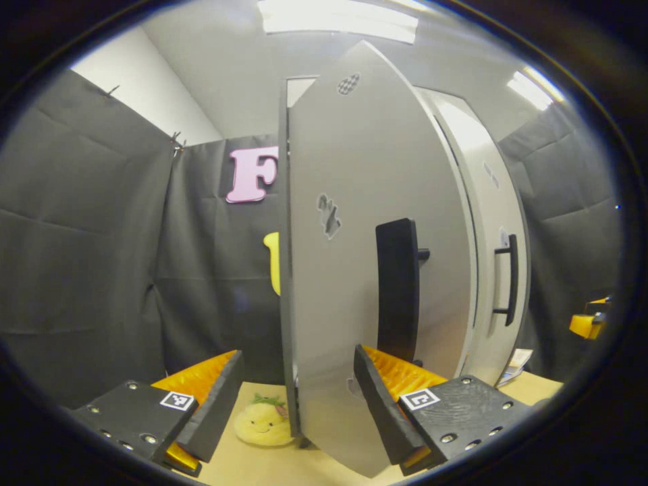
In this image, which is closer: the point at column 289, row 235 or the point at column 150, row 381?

The point at column 289, row 235

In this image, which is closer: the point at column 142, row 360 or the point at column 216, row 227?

The point at column 142, row 360

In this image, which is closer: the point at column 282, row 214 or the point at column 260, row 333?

The point at column 282, row 214

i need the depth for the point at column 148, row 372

489 millimetres

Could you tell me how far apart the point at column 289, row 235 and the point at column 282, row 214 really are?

41 millimetres

